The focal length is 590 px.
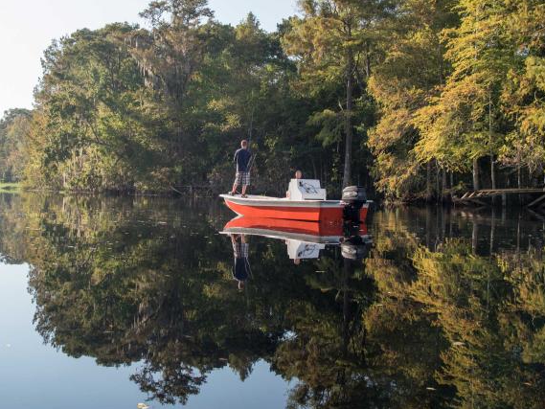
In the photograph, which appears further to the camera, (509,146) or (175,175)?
(175,175)

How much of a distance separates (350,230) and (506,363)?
1168 centimetres

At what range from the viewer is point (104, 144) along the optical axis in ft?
146

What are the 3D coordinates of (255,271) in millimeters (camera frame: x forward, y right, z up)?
(9612, -282, -1091)

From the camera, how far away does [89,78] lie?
5022cm

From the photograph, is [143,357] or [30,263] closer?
[143,357]

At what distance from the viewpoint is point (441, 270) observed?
980 cm

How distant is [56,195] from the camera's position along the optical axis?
145ft

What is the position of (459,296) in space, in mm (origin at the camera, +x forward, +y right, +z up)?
(7828, 2454, -1209)

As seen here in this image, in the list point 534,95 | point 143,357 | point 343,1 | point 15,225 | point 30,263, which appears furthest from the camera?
point 343,1

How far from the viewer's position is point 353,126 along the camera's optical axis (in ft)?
106

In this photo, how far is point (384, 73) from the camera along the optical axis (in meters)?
29.9

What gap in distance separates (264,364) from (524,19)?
80.3ft

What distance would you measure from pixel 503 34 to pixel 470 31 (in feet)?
5.85

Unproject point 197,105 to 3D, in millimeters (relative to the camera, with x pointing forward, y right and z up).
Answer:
(41811, -5303, 6993)

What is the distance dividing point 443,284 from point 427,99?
70.7 feet

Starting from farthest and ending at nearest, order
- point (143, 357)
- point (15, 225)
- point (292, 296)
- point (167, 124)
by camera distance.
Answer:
1. point (167, 124)
2. point (15, 225)
3. point (292, 296)
4. point (143, 357)

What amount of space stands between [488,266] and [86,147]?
4302cm

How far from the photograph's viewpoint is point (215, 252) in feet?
39.4

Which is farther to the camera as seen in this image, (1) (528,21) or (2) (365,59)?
(2) (365,59)

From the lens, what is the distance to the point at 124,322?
6.47 meters

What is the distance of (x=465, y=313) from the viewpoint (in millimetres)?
6908

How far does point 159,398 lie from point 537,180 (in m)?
29.3
